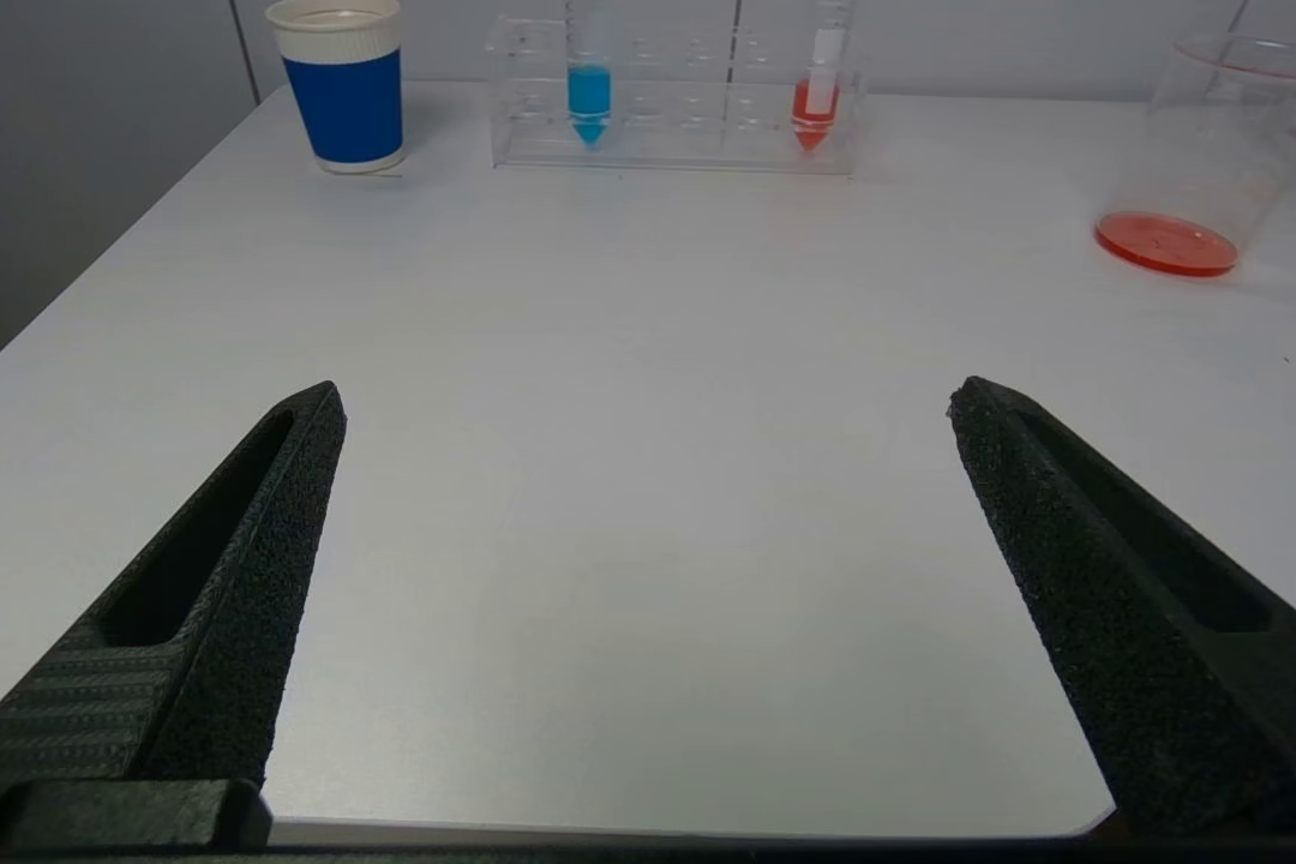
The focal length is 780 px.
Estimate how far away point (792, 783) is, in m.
0.213
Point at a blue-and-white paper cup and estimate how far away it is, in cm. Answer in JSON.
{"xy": [355, 124], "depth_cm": 48.3}
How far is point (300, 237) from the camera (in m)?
0.445
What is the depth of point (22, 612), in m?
0.252
